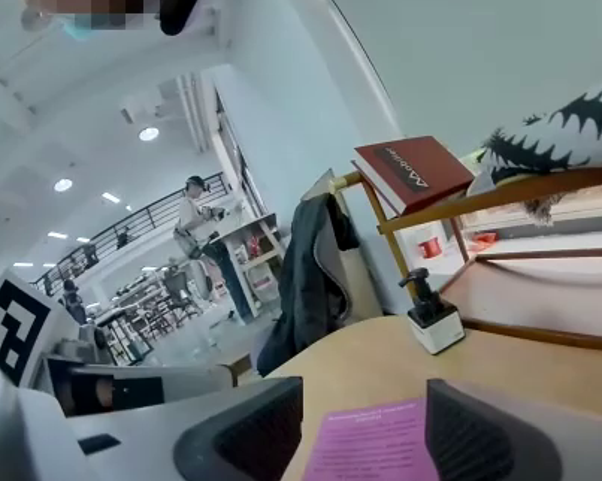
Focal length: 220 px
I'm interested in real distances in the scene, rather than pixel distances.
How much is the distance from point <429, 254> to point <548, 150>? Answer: It comes to 74 centimetres.
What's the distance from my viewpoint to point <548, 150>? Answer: 12 centimetres from the camera.
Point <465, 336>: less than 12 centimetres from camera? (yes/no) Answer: no
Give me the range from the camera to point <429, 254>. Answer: 79 centimetres from the camera.
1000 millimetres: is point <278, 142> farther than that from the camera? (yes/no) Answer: yes
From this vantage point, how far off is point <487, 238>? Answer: I'd estimate 71 centimetres.
